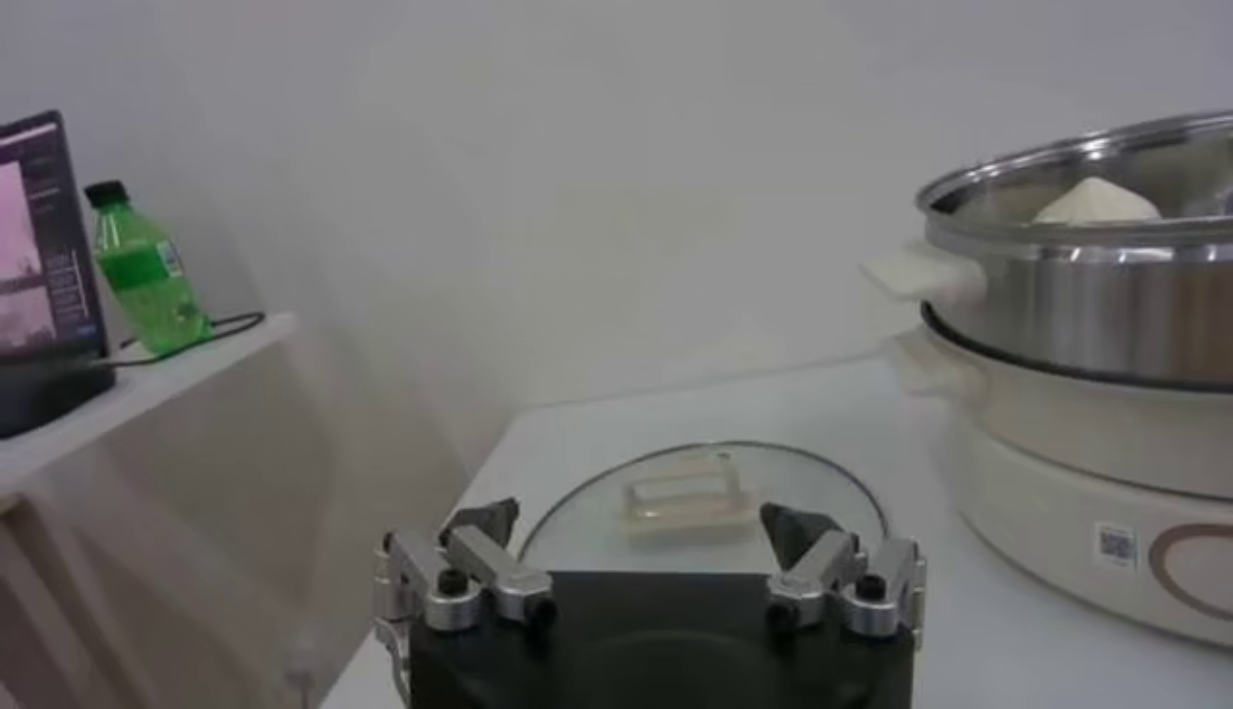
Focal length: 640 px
the green bottle size along longest axis:
165 millimeters
3D distance between the steamer seen at (1079, 309) and the cover seen at (810, 482):
274 millimeters
closest to lens, the cover or the screen:
the cover
